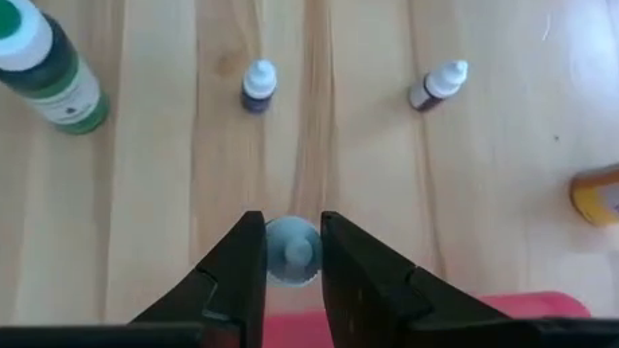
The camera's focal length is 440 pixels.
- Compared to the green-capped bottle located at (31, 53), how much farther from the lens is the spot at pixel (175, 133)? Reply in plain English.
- The front-to-back separation from the green-capped bottle located at (31, 53) back to the spot at pixel (175, 133) is 92 mm.
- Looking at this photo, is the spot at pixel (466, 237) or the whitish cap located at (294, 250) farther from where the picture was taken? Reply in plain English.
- In this photo, of the spot at pixel (466, 237) and the whitish cap located at (294, 250), the more distant one is the spot at pixel (466, 237).
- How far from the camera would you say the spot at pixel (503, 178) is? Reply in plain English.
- The spot at pixel (503, 178) appears at a camera distance of 288 mm.
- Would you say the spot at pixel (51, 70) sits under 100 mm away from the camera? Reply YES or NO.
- NO
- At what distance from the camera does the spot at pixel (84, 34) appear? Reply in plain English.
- The scene depth at the spot at pixel (84, 34) is 254 mm.
